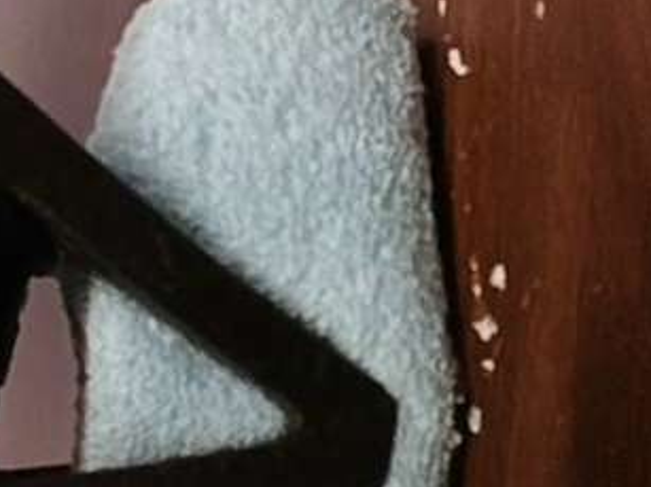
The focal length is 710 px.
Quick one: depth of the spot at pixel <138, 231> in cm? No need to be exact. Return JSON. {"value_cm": 9}
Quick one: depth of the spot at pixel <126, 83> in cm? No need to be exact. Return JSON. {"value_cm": 10}
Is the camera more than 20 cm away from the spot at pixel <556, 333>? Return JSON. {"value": false}
